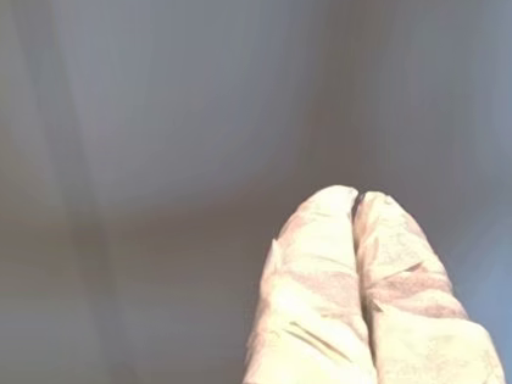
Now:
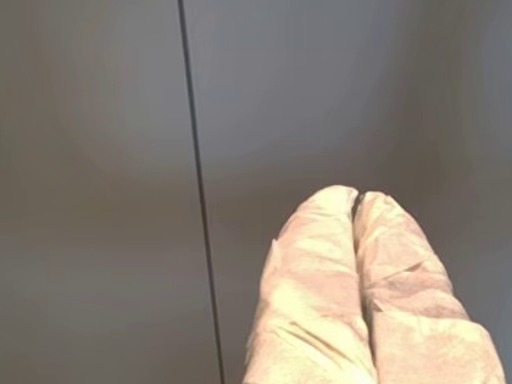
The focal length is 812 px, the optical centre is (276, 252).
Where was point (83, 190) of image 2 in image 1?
out of view
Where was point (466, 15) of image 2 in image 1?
[334, 120]
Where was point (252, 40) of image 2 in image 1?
[129, 163]
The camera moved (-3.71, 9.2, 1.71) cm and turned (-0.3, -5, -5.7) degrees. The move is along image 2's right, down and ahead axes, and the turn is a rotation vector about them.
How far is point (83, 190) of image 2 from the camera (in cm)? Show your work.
Same point in image 1: out of view, so can't triangulate
Depth by eye: about 81.6 cm
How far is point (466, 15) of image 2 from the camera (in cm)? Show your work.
Same point in image 1: (334, 120)
Lens distortion: small
Without the rotation = (334, 120) rotated by (0.3, 5, 5.7) degrees = (419, 124)
Parallax in y = 124 - 15 = 109 px
Pixels from centre = 124 - 252 = -128 px
Depth = (focal length * move down - pixels from centre * move ahead) / parallax = (812 * 9.2 - (-128) * 1.71) / 109 = (7470.4 - (-218.88)) / 109 = 7689.28 / 109 = 70.5 cm
